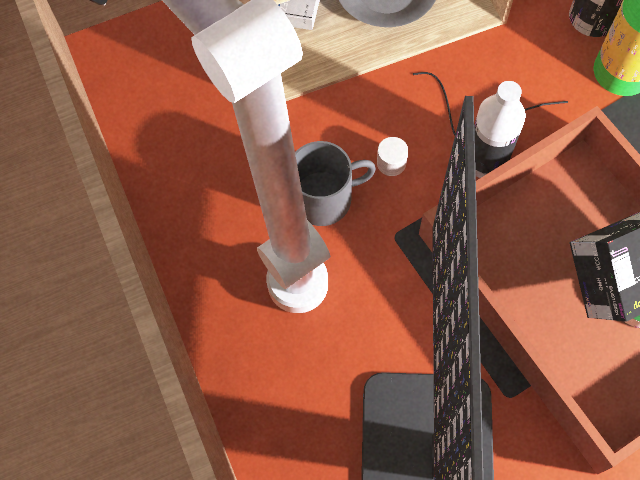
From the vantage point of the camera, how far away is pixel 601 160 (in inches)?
52.90

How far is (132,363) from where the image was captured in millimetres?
2217

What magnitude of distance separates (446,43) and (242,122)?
664mm

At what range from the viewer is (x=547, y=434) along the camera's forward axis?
1.207 metres

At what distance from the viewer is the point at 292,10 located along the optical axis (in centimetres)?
141.2

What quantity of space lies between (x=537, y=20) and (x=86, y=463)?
1416 millimetres

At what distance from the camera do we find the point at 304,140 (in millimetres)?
1372

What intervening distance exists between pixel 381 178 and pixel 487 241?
0.179m

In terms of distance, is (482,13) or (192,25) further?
(482,13)

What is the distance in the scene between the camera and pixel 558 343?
4.090 feet

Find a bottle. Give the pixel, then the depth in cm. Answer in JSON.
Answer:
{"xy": [498, 128], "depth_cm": 120.6}

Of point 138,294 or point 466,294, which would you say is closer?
point 466,294

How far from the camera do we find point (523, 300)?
127.0 centimetres

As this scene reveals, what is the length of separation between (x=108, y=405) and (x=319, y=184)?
1.087 m

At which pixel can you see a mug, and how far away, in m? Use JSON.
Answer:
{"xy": [327, 179], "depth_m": 1.344}

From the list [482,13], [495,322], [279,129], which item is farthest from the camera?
[482,13]

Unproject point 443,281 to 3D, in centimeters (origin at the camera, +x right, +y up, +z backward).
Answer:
(13.5, -4.5, -100.6)

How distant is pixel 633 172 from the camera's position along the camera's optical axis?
128.4cm

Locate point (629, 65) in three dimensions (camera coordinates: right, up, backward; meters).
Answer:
(0.442, 0.249, -1.313)
